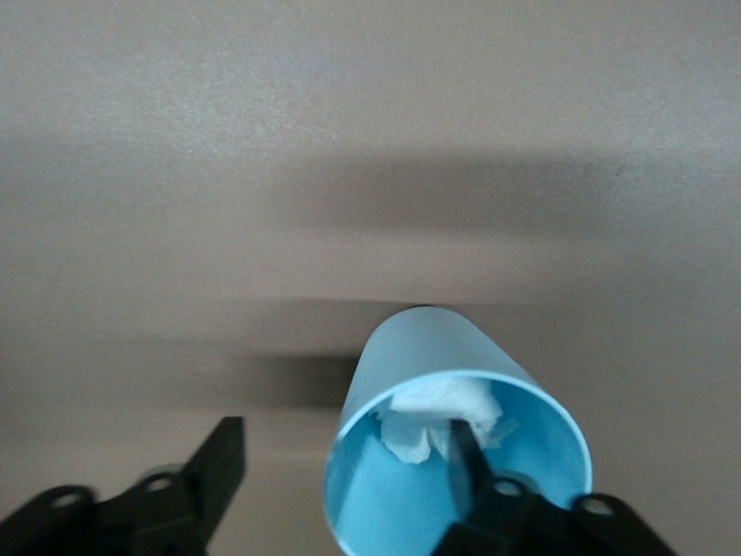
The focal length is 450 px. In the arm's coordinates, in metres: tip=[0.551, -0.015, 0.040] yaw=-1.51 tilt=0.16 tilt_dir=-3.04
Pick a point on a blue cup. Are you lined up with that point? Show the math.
Blue cup: pixel (389, 506)
Spot straight below the gripper: (345, 452)
Offset right in the image ~ 0.015 m
Offset up in the image ~ -0.013 m
Image right, in the arm's axes = (cos(yaw), sin(yaw)) = (cos(-1.51), sin(-1.51)) = (0.061, -0.998)
Image up, in the arm's axes = (-sin(yaw), cos(yaw)) = (0.998, 0.061)
Move = offset right * image right + offset up * image up = 0.015 * (0.061, -0.998) + (-0.013) * (0.998, 0.061) = (-0.012, -0.016) m
New position = tip + move = (0.551, -0.015) + (-0.012, -0.016) = (0.539, -0.031) m
Length of the move = sqrt((-0.012)**2 + (-0.016)**2) = 0.02000 m
Lined up (within 0.02 m)? 0.02000 >= 0.02, so no
